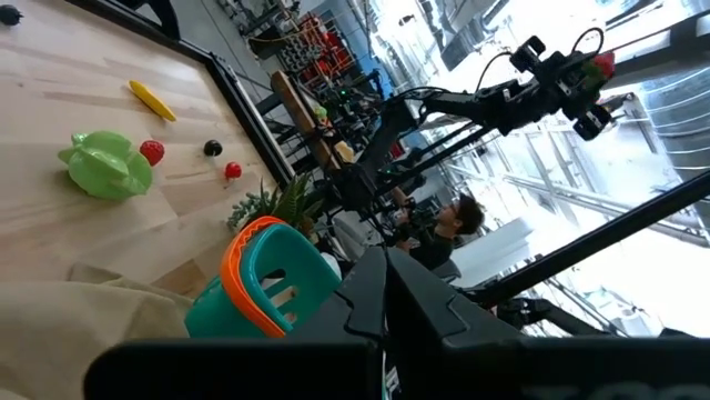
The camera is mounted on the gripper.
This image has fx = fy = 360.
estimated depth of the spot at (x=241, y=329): 0.3 meters
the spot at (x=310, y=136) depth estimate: 1.7 meters
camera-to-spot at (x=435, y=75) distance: 4.5 meters
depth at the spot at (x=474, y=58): 4.2 meters
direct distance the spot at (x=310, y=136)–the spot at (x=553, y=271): 1.3 meters
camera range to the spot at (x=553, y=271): 0.7 meters
